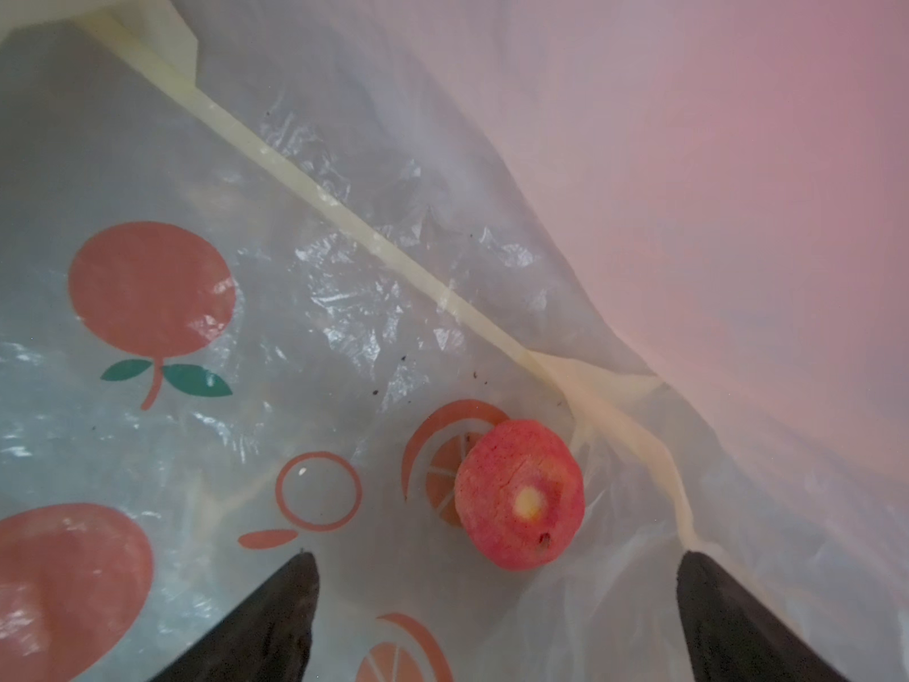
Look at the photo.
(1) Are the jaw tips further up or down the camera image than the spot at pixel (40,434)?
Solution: Down
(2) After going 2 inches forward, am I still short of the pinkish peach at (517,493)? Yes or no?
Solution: Yes
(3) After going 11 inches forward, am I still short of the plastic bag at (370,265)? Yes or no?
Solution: No
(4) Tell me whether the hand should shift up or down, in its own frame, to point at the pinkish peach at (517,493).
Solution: Down
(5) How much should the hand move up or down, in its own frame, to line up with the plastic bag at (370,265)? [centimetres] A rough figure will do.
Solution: Up by 4 centimetres
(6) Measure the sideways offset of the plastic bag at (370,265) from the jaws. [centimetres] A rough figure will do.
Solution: Left by 7 centimetres
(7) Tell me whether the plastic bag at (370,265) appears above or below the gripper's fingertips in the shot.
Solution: Above
